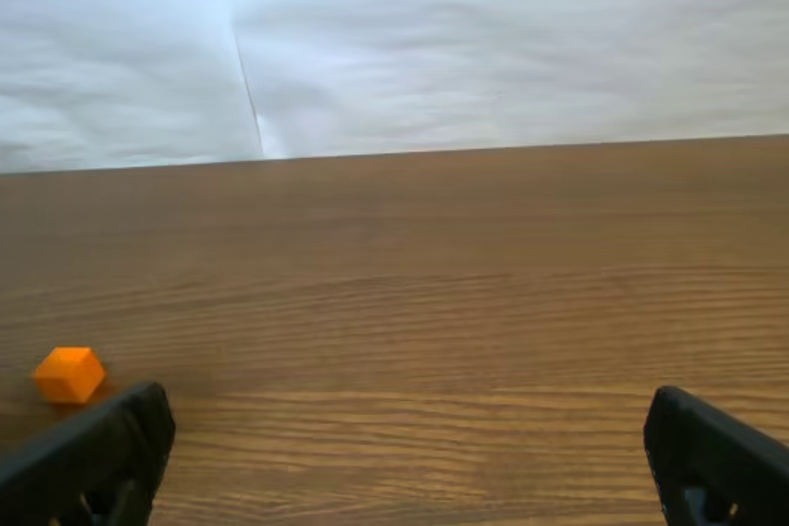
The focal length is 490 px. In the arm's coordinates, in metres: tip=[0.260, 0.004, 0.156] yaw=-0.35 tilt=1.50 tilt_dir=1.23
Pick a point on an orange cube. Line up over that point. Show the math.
Orange cube: pixel (69, 371)
Where the gripper would land: below the picture
Gap right in the picture: about -0.238 m
Gap up in the picture: about 0.159 m
Picture right, in the arm's axes = (cos(yaw), sin(yaw)) = (cos(-0.35), sin(-0.35)) = (0.939, -0.343)
Picture up, in the arm's axes = (-sin(yaw), cos(yaw)) = (0.343, 0.939)
Move = gap right * picture right + gap up * picture up = -0.238 * (0.939, -0.343) + 0.159 * (0.343, 0.939) = (-0.169, 0.231) m
Goal = tip + move = (0.260, 0.004) + (-0.169, 0.231) = (0.091, 0.235) m
Length of the move = sqrt((-0.169)^2 + 0.231^2) = 0.286 m
Lined up to begin with (within 0.02 m)? 0.286 >= 0.02, so no
